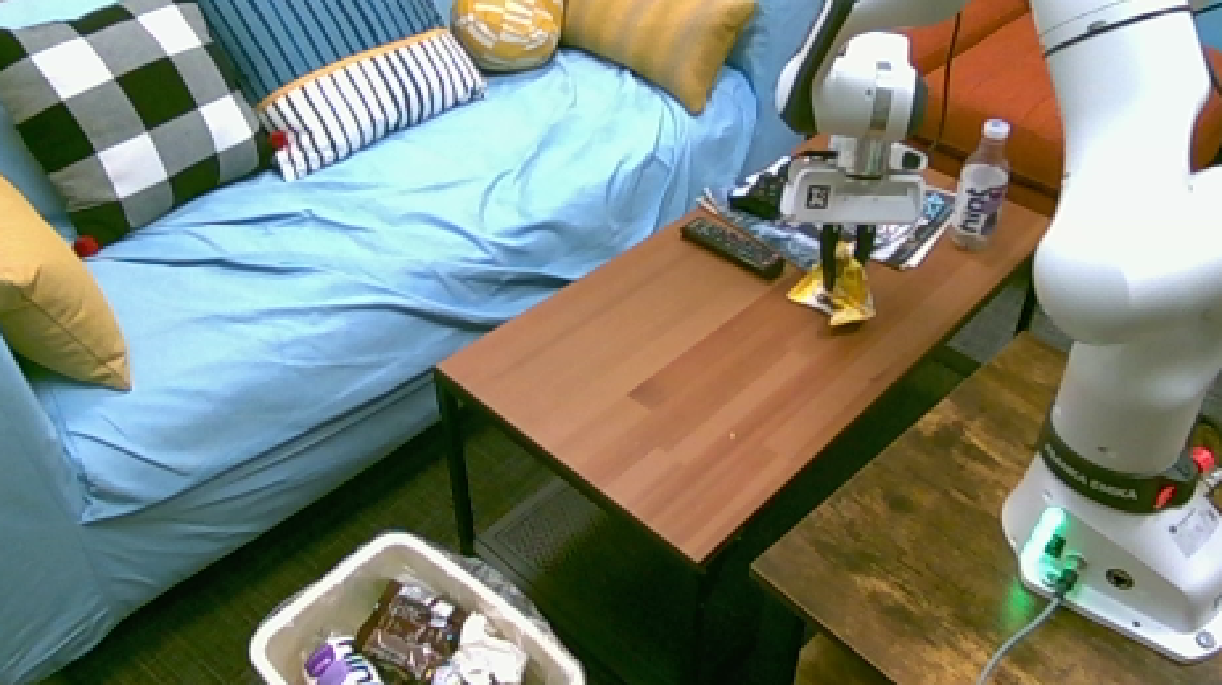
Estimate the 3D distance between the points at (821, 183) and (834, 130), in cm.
12.2
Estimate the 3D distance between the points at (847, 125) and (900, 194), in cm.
19.8
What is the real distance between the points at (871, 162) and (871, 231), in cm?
11.2
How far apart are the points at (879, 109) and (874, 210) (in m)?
0.20
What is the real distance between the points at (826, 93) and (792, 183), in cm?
17.3
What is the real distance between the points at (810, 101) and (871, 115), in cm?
7.6
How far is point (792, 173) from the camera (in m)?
1.37
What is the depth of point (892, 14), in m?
1.09
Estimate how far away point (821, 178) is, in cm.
136.9
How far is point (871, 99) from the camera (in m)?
1.24
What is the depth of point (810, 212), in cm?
137.9
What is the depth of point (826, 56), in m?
1.18
